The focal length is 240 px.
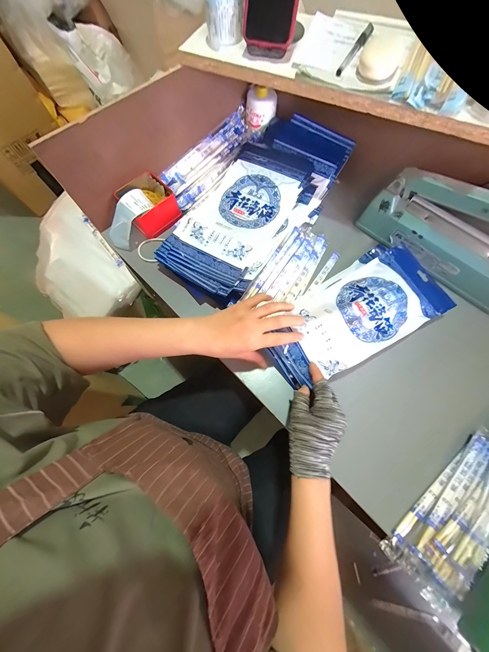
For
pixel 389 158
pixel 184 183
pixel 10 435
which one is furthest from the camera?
pixel 184 183

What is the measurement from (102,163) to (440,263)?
0.701 m

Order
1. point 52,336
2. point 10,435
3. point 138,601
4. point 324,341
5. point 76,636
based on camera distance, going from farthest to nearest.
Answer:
point 324,341 > point 52,336 > point 10,435 > point 138,601 > point 76,636

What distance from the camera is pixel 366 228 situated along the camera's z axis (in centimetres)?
50.2

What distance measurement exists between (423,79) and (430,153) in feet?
0.361

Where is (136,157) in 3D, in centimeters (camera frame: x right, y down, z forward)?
(-24.6, -38.3, 54.4)

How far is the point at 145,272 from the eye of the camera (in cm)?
85.0

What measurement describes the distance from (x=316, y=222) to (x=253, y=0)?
0.341 m

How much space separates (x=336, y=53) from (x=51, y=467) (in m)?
0.665

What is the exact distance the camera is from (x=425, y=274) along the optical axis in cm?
44.4

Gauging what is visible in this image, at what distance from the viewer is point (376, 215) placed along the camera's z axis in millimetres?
473

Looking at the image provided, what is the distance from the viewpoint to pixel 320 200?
1.696 feet

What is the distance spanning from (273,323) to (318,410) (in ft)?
0.439

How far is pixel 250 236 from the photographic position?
1.523 feet

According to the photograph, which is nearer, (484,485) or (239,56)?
(484,485)

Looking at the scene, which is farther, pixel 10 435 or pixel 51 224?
pixel 51 224

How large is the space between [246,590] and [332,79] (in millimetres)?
641

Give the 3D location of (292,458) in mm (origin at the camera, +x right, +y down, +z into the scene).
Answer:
(66, 181, 326)

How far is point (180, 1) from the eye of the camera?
0.721 meters

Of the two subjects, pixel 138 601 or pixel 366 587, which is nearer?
pixel 138 601

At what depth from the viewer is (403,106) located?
350mm

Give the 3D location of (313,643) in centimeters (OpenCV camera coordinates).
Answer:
(6.8, 31.4, 23.6)

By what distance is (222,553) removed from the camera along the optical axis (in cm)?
21.7
